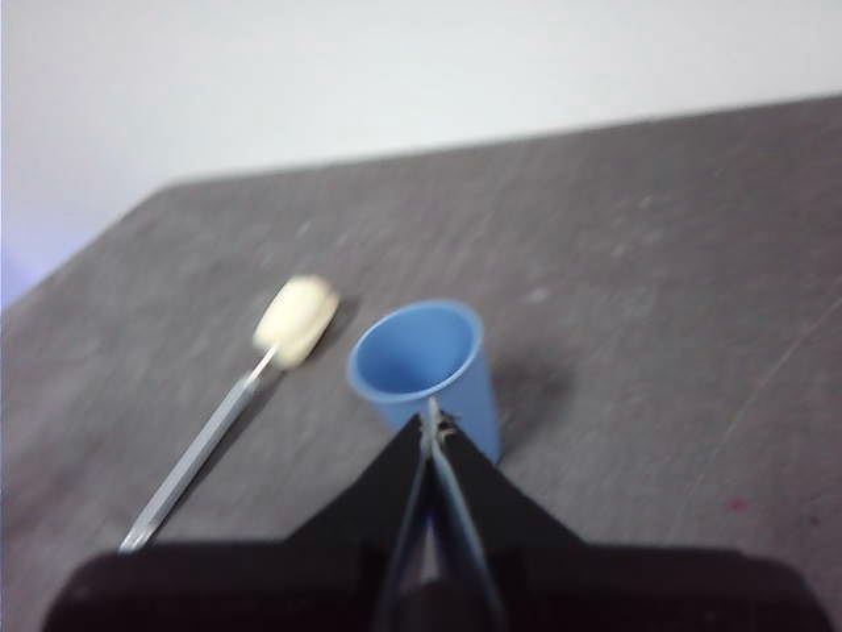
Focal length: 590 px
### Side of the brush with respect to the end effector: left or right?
Left, no doubt.

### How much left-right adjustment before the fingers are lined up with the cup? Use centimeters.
Roughly 0.4 centimeters to the left for the cup.

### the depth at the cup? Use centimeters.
Roughly 40.3 centimeters.

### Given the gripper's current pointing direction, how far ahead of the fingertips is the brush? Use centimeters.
33.5 centimeters from the fingertips.

